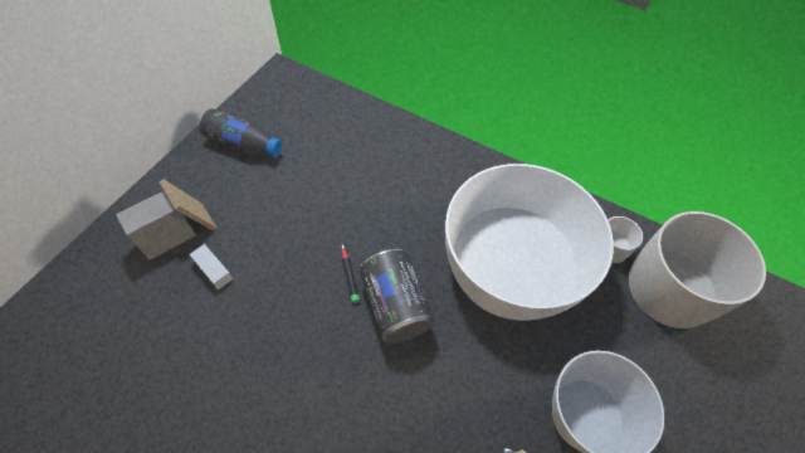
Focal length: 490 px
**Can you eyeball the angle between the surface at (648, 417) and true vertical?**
11 deg

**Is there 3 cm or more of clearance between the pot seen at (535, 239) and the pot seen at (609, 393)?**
yes

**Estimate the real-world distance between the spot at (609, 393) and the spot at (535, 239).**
24 cm

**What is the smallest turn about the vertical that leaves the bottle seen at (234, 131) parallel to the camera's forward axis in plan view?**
68 deg

